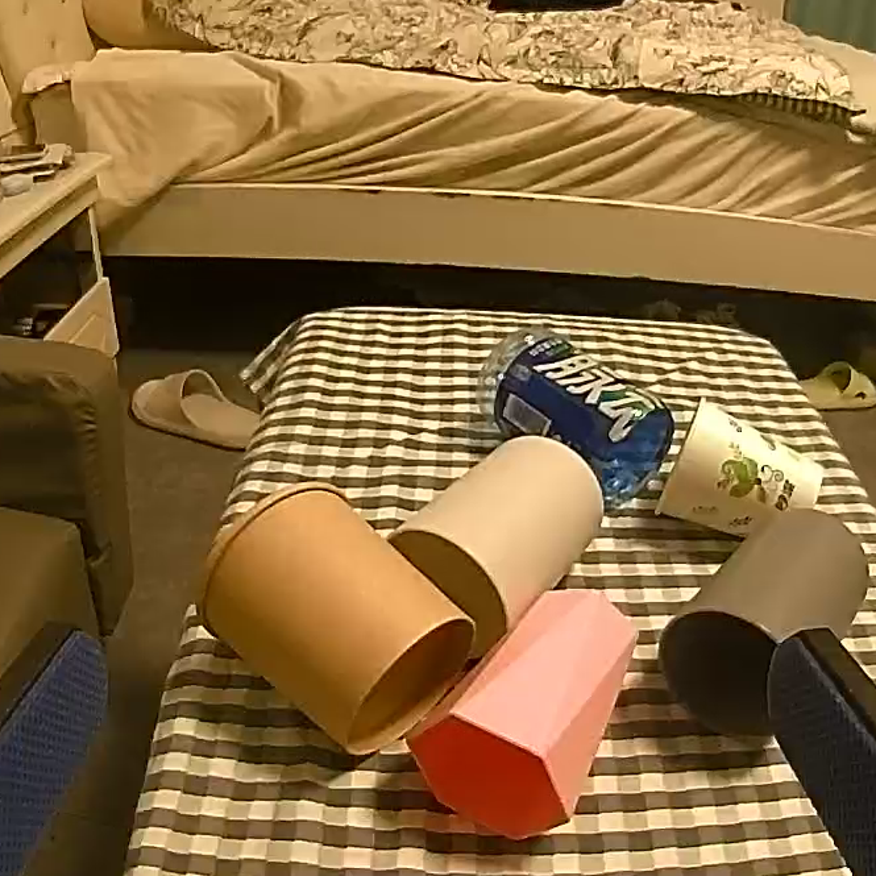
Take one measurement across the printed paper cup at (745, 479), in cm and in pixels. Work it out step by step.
Actual size ≈ 6.0 cm
Edges: (722, 535), (765, 434)
Apparent size = √((765 − 722)² + (535 − 434)²) = 110 px
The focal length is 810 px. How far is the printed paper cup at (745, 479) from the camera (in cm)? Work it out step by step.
Distance = focal length × actual size / apparent size = 810 × 6.0 / 110 = 44.2 cm
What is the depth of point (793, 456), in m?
0.416
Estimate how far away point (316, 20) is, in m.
1.448
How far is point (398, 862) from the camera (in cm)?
27.4
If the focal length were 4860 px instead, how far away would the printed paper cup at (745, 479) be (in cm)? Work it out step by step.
Distance = focal length × actual size / apparent size = 4860 × 6.0 / 110 = 265.1 cm
